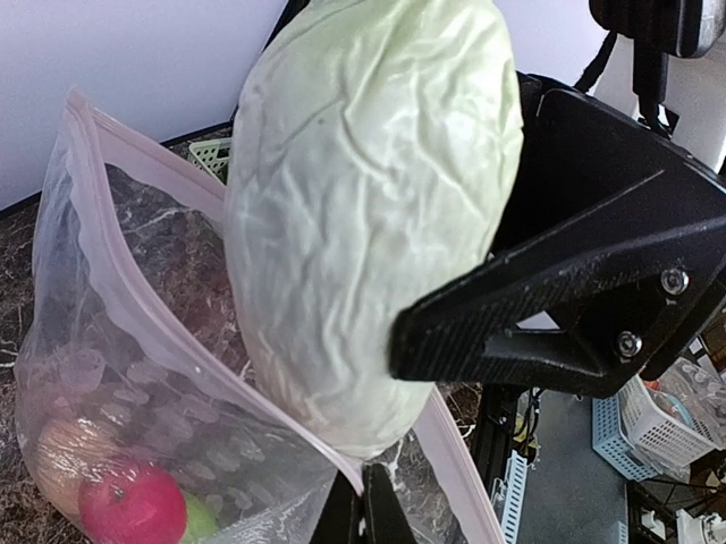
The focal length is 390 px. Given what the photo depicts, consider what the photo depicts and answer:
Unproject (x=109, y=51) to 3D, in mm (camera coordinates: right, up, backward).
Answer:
(-326, 297, -390)

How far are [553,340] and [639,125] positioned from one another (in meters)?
0.065

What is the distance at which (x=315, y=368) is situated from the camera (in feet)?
0.215

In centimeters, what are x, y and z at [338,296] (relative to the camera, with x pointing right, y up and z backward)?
(-0.2, -0.3, -5.7)

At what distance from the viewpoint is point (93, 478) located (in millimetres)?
219

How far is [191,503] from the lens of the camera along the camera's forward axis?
22.4 centimetres

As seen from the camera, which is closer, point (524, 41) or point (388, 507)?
point (388, 507)

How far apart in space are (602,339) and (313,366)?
0.073 metres

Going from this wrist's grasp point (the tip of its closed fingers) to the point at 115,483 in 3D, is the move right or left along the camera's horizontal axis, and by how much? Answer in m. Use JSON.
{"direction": "left", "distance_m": 0.175}

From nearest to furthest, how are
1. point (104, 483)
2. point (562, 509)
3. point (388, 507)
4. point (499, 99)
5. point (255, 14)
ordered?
1. point (499, 99)
2. point (388, 507)
3. point (104, 483)
4. point (562, 509)
5. point (255, 14)

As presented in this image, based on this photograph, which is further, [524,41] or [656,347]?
[524,41]

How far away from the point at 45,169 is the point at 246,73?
18.28 inches

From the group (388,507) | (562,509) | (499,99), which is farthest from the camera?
(562,509)

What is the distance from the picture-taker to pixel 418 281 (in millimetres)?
57

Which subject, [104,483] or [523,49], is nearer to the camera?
[104,483]

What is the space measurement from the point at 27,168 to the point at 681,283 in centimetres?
62.2

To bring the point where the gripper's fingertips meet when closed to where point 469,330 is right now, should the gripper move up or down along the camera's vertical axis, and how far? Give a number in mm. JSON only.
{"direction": "up", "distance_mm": 45}

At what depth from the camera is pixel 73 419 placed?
228 millimetres

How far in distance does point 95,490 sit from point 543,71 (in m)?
0.819

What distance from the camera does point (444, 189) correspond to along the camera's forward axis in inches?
1.97

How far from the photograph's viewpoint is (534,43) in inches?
21.48

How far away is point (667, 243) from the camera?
0.055 m

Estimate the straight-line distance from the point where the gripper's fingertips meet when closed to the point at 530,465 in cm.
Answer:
61.4

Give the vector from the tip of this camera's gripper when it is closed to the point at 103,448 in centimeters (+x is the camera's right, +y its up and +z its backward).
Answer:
(-18.7, -7.5, -13.5)

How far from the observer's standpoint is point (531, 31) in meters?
0.537

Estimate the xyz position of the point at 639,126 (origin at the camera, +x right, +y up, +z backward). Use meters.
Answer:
(0.077, 0.040, -0.080)
